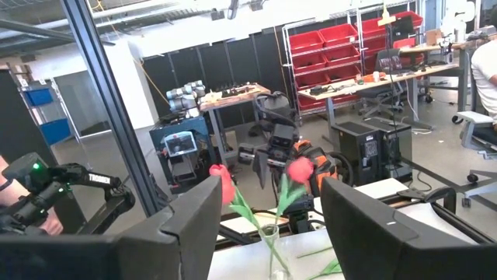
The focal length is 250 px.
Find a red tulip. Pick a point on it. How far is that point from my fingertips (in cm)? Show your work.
Where the fingertips would meet: pixel (274, 183), depth ≈ 10.9 cm
Red tulip: pixel (300, 168), depth ≈ 54.4 cm
Ahead = object depth - fingertip depth = 54.4 - 10.9 = 43.5 cm
Right of the fingertips ≈ 10.0 cm
Down from the fingertips ≈ 4.1 cm
Straight-line distance = √(ahead² + right² + down²) = √(43.5² + 10.0² + 4.1²) = 44.8 cm
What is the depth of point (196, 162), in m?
2.854
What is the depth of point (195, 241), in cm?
6.9
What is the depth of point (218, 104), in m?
2.589
